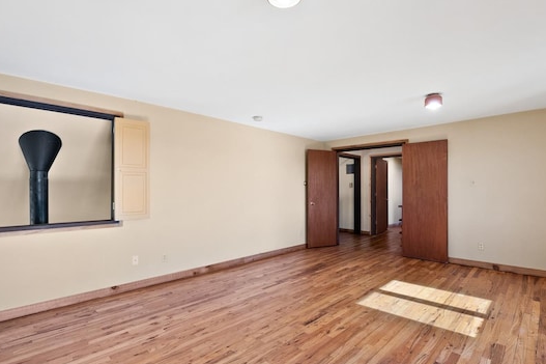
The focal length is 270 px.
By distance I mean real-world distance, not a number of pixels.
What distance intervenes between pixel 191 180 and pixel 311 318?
2.59m

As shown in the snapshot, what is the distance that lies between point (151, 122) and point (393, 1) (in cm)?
318

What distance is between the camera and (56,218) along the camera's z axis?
3.62m

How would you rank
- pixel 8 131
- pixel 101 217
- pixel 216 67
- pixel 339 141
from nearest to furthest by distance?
pixel 216 67 < pixel 8 131 < pixel 101 217 < pixel 339 141

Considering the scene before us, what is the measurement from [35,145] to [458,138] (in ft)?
20.1

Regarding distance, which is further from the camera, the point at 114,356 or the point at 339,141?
the point at 339,141

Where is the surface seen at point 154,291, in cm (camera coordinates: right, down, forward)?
(-152, 141, 346)

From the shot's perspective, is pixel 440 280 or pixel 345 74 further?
pixel 440 280

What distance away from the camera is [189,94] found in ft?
11.2

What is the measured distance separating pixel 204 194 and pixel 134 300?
5.71 ft

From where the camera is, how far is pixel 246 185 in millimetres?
4956

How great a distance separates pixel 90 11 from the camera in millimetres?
1817

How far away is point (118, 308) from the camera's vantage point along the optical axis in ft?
9.79

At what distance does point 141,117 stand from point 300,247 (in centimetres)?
404

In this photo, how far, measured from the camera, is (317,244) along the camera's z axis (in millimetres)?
6124

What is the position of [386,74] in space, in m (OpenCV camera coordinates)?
(1.16, -1.10, 2.81)

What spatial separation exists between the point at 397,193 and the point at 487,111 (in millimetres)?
5656

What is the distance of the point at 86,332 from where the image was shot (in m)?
2.48

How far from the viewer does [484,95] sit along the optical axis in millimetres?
3492

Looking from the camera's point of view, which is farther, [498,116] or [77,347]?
[498,116]

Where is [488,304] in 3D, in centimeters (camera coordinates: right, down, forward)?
(242, 138, 307)

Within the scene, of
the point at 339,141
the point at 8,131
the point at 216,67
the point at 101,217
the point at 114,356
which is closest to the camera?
the point at 114,356

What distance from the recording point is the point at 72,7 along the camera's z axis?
1776 mm
